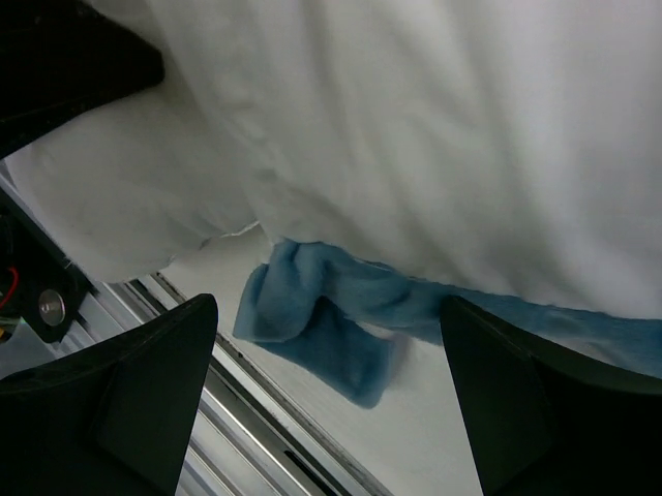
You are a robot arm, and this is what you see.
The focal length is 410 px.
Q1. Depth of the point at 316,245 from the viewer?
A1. ~15.8 cm

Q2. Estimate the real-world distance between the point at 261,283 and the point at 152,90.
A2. ~8.4 cm

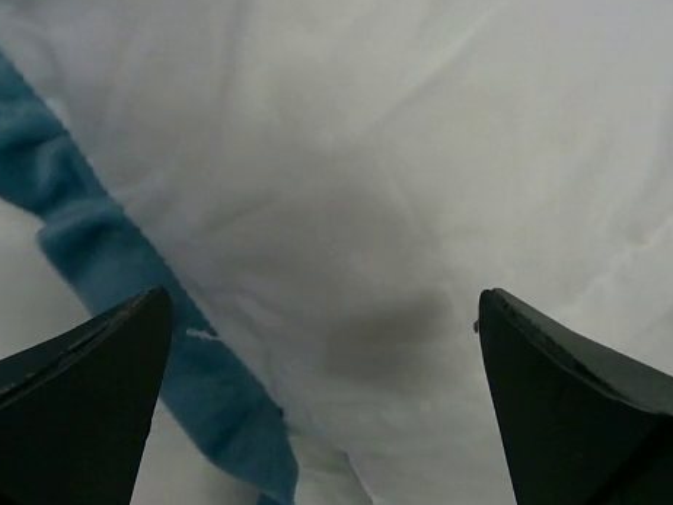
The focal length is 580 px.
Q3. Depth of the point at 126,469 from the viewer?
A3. ~12.1 cm

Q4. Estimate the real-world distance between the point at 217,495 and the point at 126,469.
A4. ~23.7 cm

